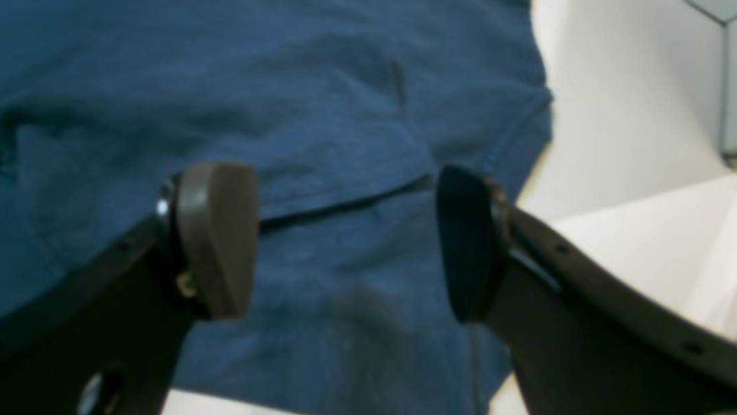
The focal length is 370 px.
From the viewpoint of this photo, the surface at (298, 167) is 18.7 cm away.
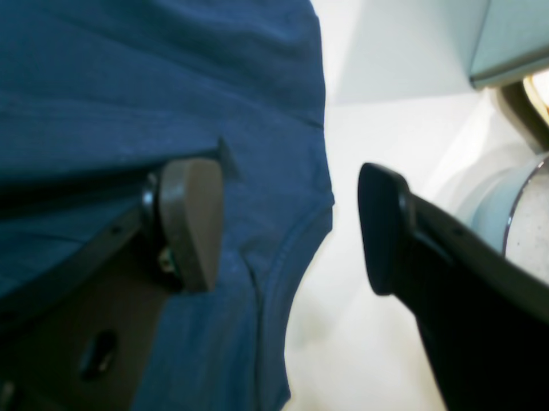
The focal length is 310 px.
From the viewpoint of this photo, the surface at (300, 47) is 23.2 cm away.
